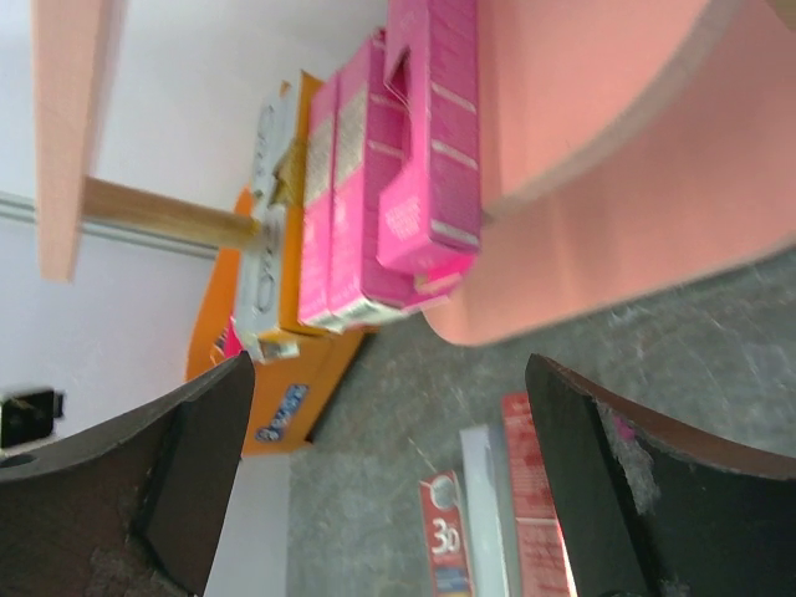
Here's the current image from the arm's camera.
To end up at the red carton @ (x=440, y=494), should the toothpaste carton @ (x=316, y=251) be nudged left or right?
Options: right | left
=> right
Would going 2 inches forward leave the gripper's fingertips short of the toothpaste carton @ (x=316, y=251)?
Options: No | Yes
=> Yes
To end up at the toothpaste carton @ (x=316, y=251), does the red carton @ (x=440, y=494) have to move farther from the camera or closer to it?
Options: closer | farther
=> closer
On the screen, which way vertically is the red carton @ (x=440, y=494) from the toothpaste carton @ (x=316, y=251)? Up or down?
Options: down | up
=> down
